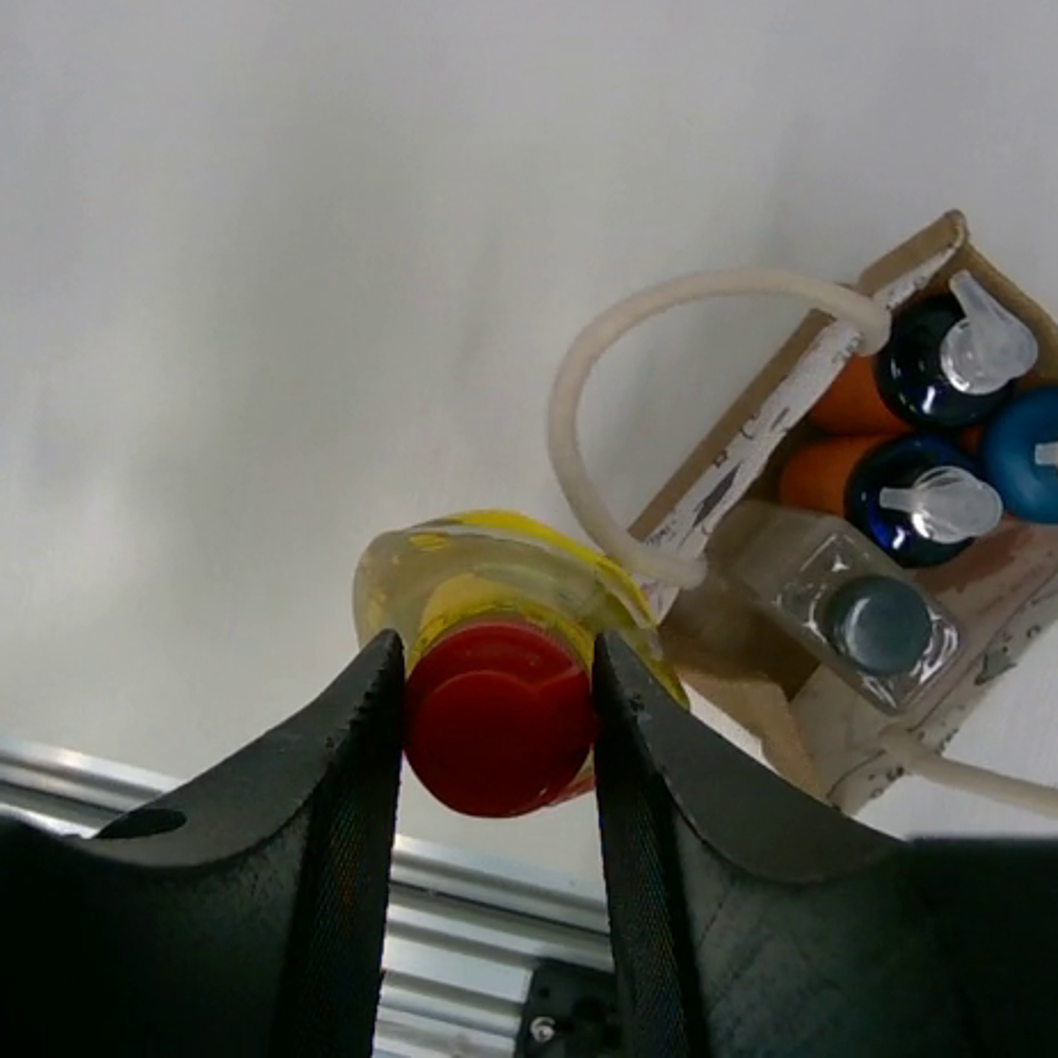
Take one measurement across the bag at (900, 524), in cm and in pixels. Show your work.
True span ≈ 21.7 cm
Edge pixels: (900, 245), (900, 775)
Apparent span = 775 − 245 = 530 px
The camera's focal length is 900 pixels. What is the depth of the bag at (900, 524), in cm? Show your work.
Depth = focal length × true span / apparent span = 900 × 21.7 / 530 = 36.8 cm
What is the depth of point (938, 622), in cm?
32.8
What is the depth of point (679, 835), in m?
0.075
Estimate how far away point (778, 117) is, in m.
0.477
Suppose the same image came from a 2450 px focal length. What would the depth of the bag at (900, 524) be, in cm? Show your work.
Depth = focal length × true span / apparent span = 2450 × 21.7 / 530 = 100.3 cm
